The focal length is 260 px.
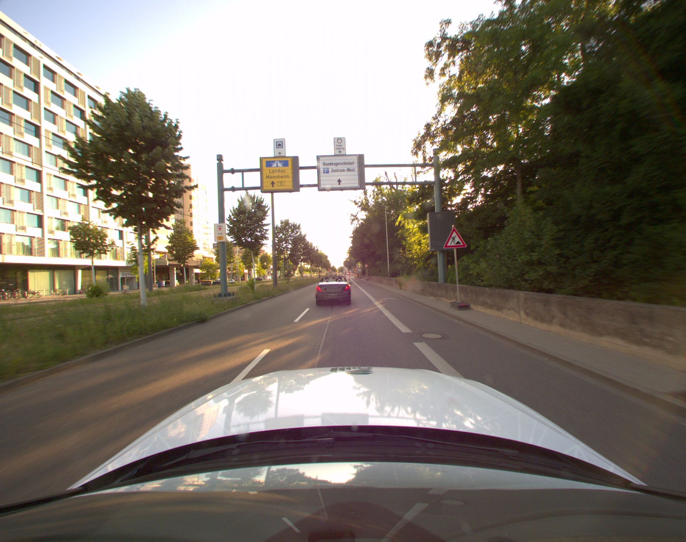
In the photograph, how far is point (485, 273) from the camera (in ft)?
29.3

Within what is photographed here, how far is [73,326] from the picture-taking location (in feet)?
20.2

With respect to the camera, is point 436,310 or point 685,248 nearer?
point 685,248

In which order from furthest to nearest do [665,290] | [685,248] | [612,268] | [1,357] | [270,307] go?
1. [270,307]
2. [612,268]
3. [665,290]
4. [685,248]
5. [1,357]

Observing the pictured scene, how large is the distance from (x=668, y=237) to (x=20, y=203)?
51.8m

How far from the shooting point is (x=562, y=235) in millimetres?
7722

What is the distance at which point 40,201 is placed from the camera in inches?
1280

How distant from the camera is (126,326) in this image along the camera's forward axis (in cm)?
607

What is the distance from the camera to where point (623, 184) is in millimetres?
5427

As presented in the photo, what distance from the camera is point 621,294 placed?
5847 mm

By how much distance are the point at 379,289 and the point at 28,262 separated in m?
42.0

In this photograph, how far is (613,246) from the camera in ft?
20.4

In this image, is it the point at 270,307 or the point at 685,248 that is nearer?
the point at 685,248

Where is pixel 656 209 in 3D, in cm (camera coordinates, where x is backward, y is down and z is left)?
(-506, -117, -608)

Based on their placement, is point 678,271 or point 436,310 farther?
point 436,310

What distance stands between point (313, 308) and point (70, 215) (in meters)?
45.8

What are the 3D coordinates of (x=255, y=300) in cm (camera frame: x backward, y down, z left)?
(-1381, 166, 496)

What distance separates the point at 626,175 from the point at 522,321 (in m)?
3.61

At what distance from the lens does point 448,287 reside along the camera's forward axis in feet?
35.4

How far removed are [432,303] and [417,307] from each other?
0.69 metres

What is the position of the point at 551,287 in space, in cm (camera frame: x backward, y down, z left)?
(-712, 48, -565)

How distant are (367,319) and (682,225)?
6.80 m

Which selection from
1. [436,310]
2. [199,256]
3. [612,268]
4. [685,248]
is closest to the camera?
[685,248]
